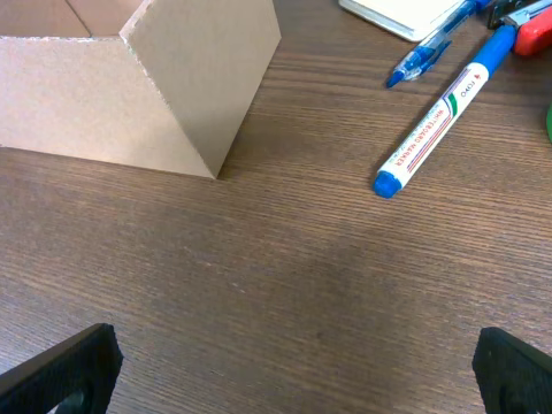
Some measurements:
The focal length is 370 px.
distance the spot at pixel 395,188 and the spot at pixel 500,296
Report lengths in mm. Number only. 71
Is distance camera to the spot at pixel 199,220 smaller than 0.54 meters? Yes
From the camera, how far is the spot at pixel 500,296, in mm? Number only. 164
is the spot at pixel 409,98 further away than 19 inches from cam No
